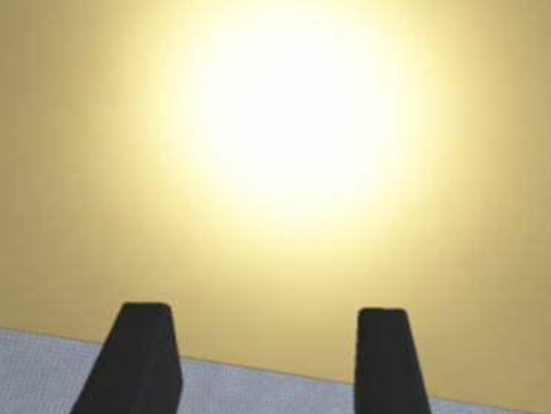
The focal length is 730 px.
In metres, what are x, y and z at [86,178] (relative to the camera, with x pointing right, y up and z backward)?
(-0.080, 0.012, -0.317)

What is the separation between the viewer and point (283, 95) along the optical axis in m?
0.33

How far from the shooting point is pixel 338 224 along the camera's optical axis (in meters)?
0.35

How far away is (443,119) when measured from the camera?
349 millimetres

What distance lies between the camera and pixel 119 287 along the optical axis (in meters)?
0.34

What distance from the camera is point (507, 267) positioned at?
391mm

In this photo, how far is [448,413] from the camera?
1582mm

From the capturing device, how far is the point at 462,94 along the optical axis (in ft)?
1.14

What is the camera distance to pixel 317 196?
347 millimetres

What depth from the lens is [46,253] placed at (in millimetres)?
324
